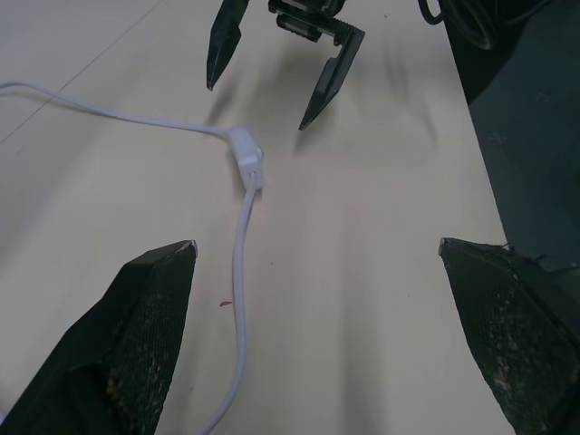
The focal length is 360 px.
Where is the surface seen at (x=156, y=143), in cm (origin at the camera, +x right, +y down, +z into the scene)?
(-10.5, -5.9, 28.0)

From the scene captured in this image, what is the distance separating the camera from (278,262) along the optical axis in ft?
0.692

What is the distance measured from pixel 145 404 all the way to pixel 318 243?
6.32 inches

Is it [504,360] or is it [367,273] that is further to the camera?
[367,273]

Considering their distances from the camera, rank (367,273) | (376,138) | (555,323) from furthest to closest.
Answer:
(376,138) → (367,273) → (555,323)

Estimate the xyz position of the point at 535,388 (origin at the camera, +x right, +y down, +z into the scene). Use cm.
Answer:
(4.5, 3.1, 6.5)

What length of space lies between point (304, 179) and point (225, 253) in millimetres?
79

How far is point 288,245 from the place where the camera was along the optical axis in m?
0.219

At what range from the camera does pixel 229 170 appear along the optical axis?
0.259 meters

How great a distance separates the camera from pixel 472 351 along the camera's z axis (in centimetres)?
8.5

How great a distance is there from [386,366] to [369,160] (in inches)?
5.88

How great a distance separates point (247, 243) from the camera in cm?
21.9

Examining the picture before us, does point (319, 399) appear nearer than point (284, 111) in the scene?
Yes

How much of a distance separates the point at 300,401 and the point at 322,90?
190mm

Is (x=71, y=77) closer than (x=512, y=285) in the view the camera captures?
No

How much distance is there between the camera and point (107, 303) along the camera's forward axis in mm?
65

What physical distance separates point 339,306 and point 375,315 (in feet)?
0.065

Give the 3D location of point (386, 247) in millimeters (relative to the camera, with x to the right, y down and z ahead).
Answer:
(59, 18, 219)

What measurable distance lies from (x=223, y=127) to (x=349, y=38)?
11.7cm

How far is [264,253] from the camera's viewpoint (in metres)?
0.215

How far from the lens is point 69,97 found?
0.312m

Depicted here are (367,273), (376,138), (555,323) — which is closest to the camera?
(555,323)

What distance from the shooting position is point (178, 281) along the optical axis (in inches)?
3.46
